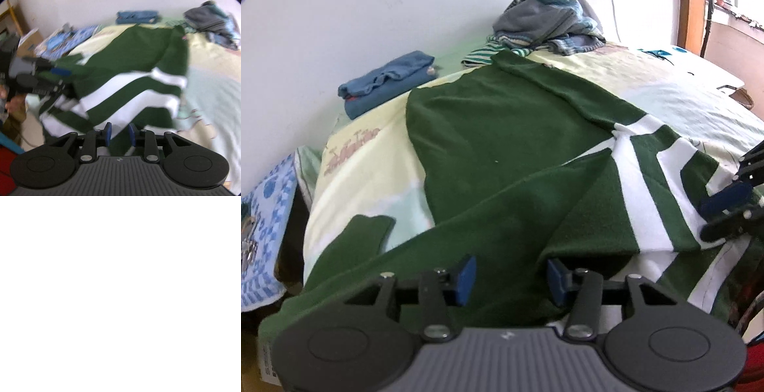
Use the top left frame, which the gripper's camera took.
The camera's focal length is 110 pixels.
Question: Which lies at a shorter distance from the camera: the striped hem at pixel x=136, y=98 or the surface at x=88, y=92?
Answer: the striped hem at pixel x=136, y=98

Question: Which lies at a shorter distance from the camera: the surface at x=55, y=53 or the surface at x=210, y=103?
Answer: the surface at x=210, y=103

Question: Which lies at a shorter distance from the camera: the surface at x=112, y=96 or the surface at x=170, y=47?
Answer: the surface at x=112, y=96

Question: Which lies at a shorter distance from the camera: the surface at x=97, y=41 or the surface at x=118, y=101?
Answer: the surface at x=118, y=101

